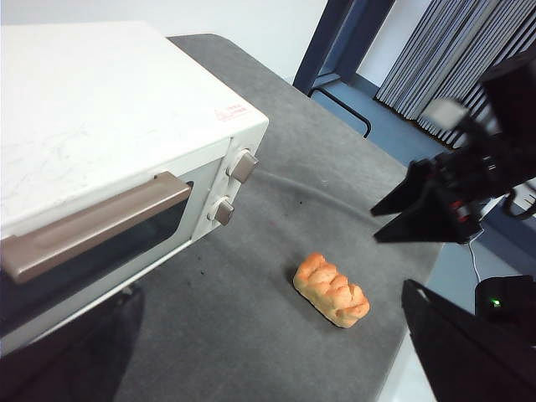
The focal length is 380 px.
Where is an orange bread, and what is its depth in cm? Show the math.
Position in the image: (331, 290)
Edge pixels: (300, 264), (360, 318)
Apparent size = sqrt((360 - 300)^2 + (318 - 264)^2) = 81 px
True size ≈ 10.2 cm
Depth = focal length * true size / apparent size = 380 * 10.2 / 81 = 47.9 cm
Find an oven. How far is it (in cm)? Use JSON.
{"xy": [110, 126], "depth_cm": 29.7}
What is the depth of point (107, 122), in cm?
29.8
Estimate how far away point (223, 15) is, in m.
1.026
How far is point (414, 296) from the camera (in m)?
0.110
